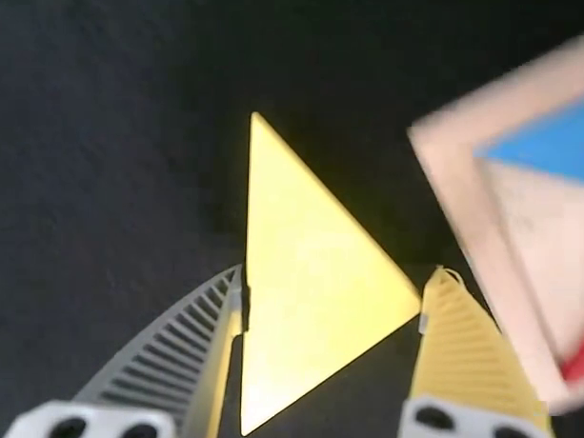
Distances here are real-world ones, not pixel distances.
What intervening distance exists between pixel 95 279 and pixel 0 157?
0.041 meters

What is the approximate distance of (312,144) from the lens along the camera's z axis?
0.344 feet

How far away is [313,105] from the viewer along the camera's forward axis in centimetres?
10.0

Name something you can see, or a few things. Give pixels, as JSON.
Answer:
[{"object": "yellow triangle", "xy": [309, 313]}]

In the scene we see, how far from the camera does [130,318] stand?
13.1 centimetres

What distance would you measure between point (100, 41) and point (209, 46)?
0.90 inches

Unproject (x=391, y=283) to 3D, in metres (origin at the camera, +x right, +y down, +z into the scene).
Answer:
(0.025, 0.017, 0.113)

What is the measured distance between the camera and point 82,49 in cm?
9.1

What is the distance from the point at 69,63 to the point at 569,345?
0.537 ft

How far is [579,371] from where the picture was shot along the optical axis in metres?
0.146

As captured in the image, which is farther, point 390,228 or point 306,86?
point 390,228

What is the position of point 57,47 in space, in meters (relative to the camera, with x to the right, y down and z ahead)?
(-0.050, -0.037, 0.091)

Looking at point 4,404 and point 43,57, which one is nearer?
point 43,57

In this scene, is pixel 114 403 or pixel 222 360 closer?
pixel 114 403

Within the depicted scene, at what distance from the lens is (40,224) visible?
113mm

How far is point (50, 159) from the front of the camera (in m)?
0.104

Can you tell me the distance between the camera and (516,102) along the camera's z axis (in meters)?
0.101

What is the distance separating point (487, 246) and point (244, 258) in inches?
2.62
